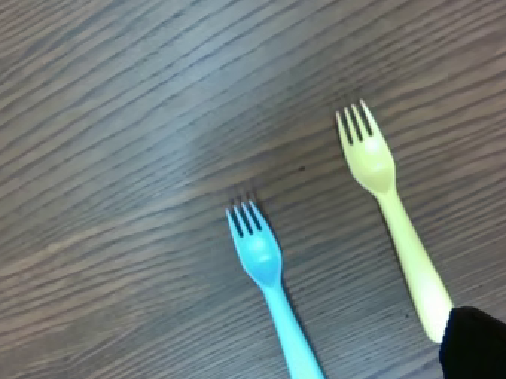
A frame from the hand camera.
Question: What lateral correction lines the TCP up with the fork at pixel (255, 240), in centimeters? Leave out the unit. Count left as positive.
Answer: -3

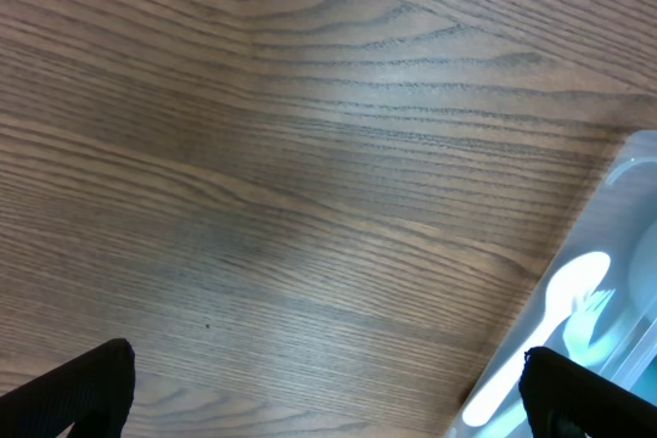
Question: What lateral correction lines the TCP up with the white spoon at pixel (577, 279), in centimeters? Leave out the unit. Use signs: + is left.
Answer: -17

